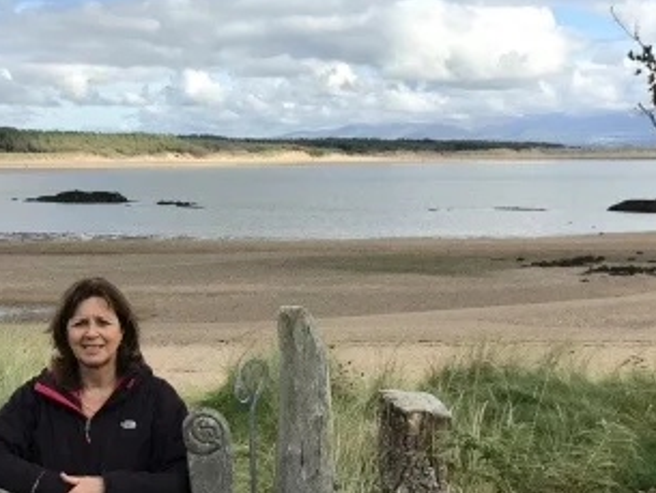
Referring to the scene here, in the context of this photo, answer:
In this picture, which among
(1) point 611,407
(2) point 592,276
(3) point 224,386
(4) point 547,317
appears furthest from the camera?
(2) point 592,276

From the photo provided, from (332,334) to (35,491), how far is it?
16.7 m

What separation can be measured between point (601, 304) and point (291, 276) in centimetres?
924

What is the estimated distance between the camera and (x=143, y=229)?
53103mm

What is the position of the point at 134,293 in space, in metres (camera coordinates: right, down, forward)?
(-4.21, 1.04, 28.87)

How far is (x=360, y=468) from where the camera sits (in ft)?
27.0

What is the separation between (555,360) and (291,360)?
32.5 ft

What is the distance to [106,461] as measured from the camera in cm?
453

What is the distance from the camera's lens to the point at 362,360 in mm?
16464

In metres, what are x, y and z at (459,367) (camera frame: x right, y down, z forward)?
(1.25, 1.15, 12.59)

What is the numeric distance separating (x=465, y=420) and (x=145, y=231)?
140 ft

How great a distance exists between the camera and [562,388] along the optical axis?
1157 cm

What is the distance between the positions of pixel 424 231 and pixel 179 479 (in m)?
49.9

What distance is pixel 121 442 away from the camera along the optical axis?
14.9 ft

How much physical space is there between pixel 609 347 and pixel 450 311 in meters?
6.91

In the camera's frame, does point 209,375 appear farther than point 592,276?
No

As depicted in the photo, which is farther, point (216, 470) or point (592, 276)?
point (592, 276)

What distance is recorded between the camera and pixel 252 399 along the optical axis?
4385mm

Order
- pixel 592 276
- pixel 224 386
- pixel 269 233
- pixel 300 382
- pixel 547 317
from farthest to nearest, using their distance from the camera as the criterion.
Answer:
pixel 269 233 > pixel 592 276 > pixel 547 317 > pixel 224 386 > pixel 300 382

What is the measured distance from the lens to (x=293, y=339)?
4329 mm

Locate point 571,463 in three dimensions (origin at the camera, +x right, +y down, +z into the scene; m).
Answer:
(0.85, 0.76, 4.64)

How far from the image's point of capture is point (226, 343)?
20.2 m

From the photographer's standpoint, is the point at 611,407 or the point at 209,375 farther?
the point at 209,375
